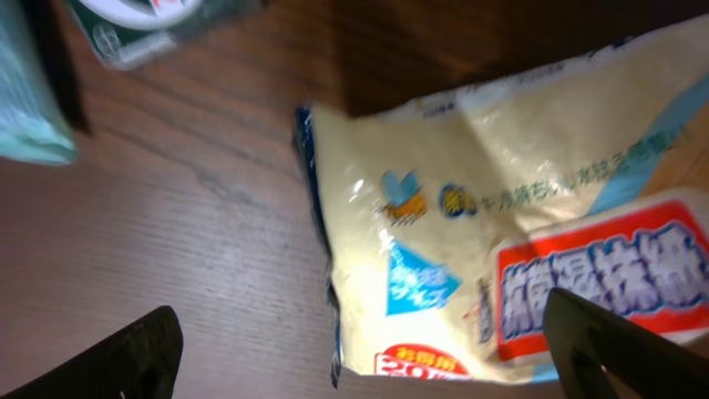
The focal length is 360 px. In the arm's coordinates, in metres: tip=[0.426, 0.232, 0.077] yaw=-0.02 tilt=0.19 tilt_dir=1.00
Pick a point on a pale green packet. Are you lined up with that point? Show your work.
Pale green packet: at (36, 132)
Spot straight below the gripper: (341, 267)
Offset right in the image ≈ -0.115 m
Offset up in the image ≈ 0.047 m
Image right, in the arm's axes = (cos(yaw), sin(yaw)) = (cos(-0.02), sin(-0.02)) = (1.000, -0.020)
Image up, in the arm's axes = (-sin(yaw), cos(yaw)) = (0.020, 1.000)
Move = offset right * image right + offset up * image up = -0.115 * (1.000, -0.020) + 0.047 * (0.020, 1.000) = (-0.114, 0.049) m
New position = tip + move = (0.426, 0.232) + (-0.114, 0.049) = (0.312, 0.281) m
Distance to move = sqrt((-0.114)^2 + 0.049^2) = 0.124 m
Lined up (within 0.02 m)? 0.124 >= 0.02, so no
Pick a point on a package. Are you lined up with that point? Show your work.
Package: at (134, 28)
Spot straight below the gripper: (341, 267)
Offset right in the image ≈ -0.070 m
Offset up in the image ≈ 0.083 m
Image right, in the arm's axes = (cos(yaw), sin(yaw)) = (cos(-0.02), sin(-0.02)) = (1.000, -0.020)
Image up, in the arm's axes = (-sin(yaw), cos(yaw)) = (0.020, 1.000)
Move = offset right * image right + offset up * image up = -0.070 * (1.000, -0.020) + 0.083 * (0.020, 1.000) = (-0.068, 0.084) m
New position = tip + move = (0.426, 0.232) + (-0.068, 0.084) = (0.358, 0.316) m
Distance to move = sqrt((-0.068)^2 + 0.084^2) = 0.108 m
Lined up (within 0.02 m)? 0.108 >= 0.02, so no
